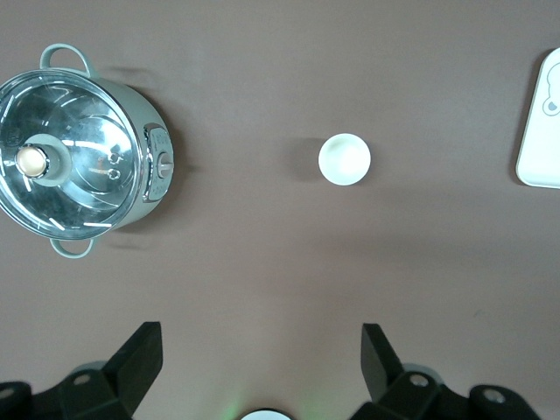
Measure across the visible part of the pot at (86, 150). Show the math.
Actual span ≈ 26.2 cm
Edge pixels: (20, 224), (124, 85)
Span in pixels = √((124 − 20)² + (224 − 85)²) = 174 px
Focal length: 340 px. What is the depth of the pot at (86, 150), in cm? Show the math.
Distance = focal length × actual span ÷ span in pixels = 340 × 26.2 ÷ 174 = 51.2 cm
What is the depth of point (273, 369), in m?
0.688
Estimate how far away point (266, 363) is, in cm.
68.6
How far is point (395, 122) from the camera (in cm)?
57.5
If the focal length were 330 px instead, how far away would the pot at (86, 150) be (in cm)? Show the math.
Distance = focal length × actual span ÷ span in pixels = 330 × 26.2 ÷ 174 = 49.7 cm
